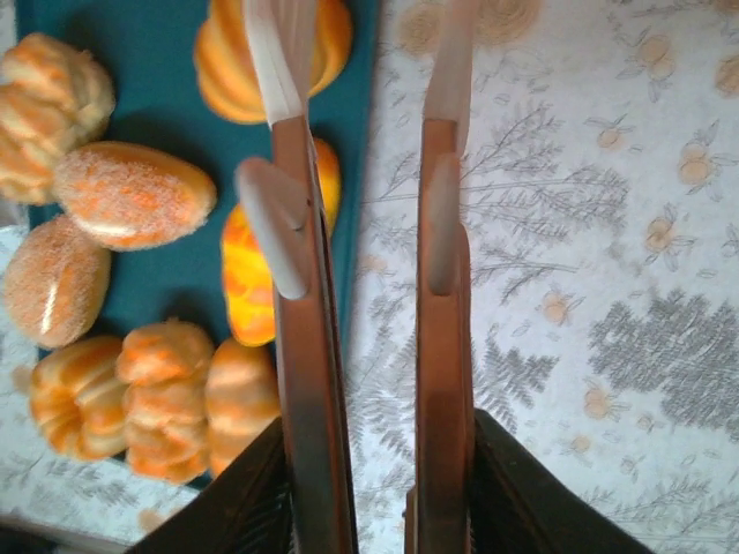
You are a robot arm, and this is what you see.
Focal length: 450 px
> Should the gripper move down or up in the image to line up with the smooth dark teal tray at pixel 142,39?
up
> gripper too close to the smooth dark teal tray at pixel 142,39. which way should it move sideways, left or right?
right
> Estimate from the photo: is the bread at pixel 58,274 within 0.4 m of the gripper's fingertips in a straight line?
Yes.
